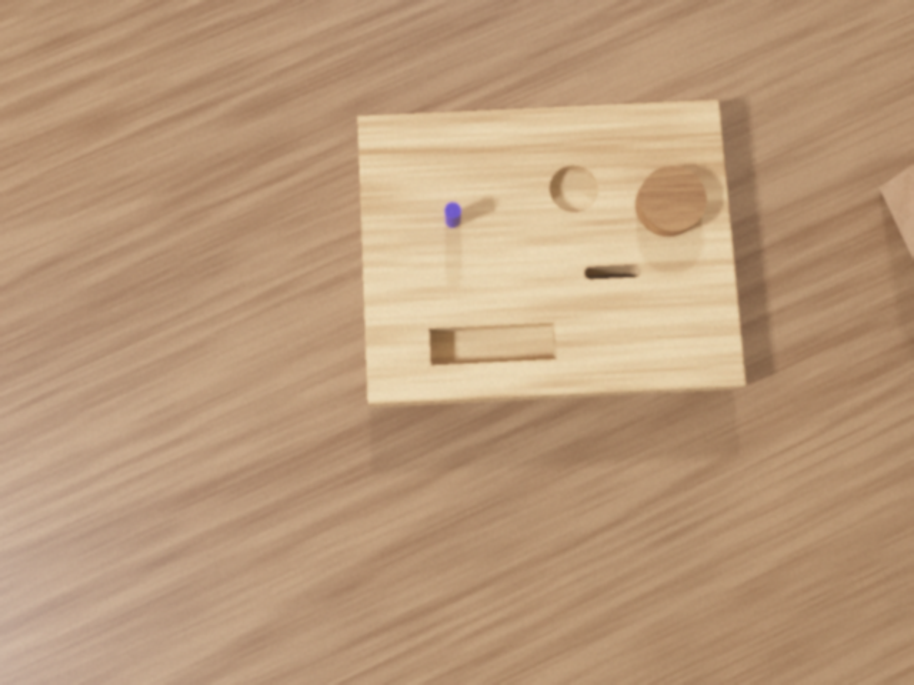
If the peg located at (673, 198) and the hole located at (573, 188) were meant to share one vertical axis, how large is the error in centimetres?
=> 2.9 centimetres
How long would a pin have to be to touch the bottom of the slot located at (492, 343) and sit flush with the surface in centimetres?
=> 0.8 centimetres
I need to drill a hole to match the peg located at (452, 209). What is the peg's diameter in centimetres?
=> 0.5 centimetres
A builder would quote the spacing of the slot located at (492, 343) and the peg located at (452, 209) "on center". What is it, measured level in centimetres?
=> 4.0 centimetres
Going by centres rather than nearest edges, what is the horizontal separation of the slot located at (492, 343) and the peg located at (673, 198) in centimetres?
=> 6.9 centimetres
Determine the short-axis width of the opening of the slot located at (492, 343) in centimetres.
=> 1.1 centimetres
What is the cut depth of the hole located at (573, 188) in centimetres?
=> 0.5 centimetres
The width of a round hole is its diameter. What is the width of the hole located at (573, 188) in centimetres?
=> 1.5 centimetres
